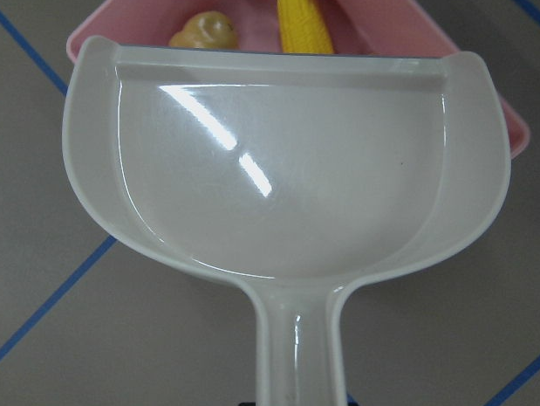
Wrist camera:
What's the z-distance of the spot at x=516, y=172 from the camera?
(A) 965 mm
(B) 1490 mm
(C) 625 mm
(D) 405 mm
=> (D)
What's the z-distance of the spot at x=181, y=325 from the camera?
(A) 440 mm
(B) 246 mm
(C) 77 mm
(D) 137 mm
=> (A)
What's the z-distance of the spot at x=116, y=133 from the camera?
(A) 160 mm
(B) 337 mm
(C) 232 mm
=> (C)
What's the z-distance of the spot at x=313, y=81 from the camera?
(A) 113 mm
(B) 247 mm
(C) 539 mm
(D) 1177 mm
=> (B)
